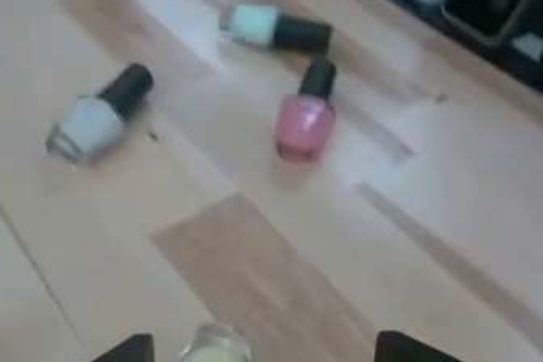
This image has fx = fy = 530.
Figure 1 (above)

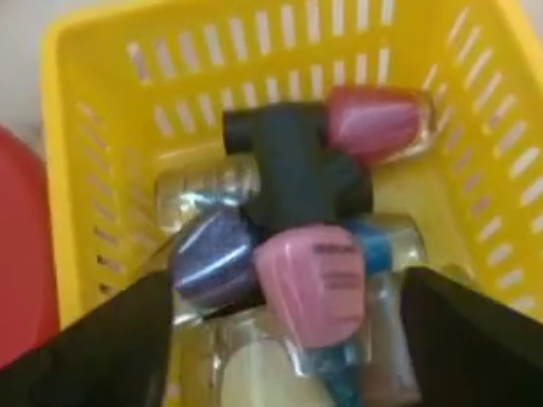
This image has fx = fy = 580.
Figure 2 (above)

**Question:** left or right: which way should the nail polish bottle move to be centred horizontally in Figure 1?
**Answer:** Right

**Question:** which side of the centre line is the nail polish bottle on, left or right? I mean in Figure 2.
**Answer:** Right

